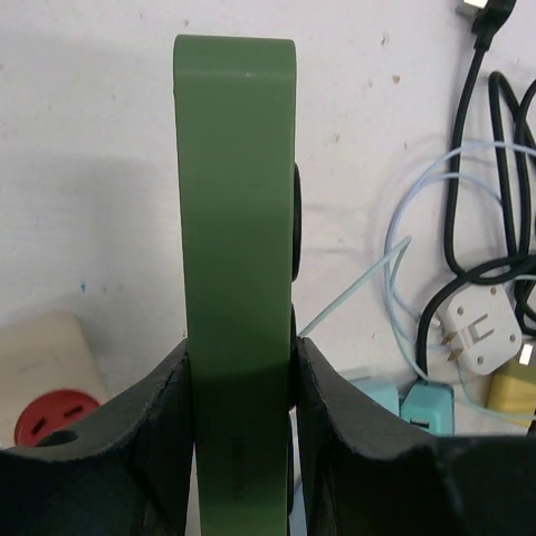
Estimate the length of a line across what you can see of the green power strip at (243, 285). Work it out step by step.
Real size ≈ 2.7 cm
Edge pixels: (185, 285), (289, 285)
Apparent size = 289 - 185 = 104 px
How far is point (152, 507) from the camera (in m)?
0.08
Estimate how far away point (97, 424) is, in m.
0.08
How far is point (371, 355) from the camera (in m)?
0.30
